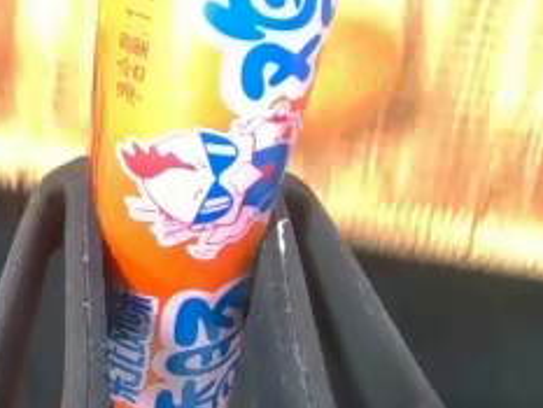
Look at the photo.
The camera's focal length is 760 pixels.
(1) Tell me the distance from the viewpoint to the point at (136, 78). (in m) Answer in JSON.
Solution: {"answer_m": 0.093}
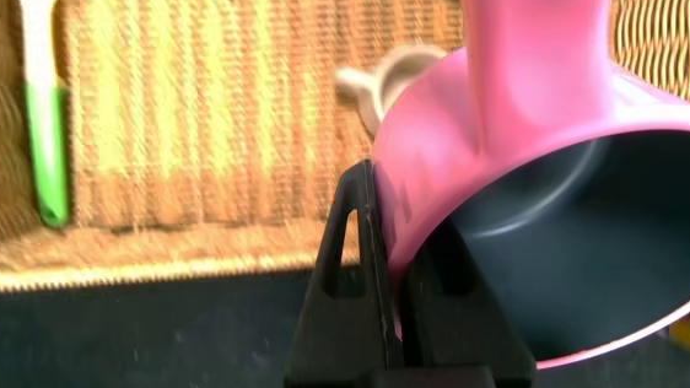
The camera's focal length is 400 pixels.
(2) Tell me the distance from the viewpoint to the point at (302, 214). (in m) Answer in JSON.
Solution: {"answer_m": 0.257}
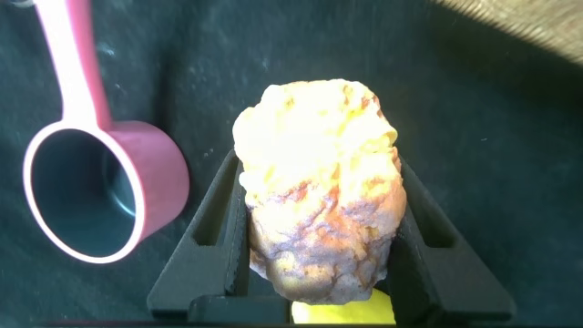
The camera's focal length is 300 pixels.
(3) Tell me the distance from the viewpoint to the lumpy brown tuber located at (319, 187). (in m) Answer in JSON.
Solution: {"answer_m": 0.093}
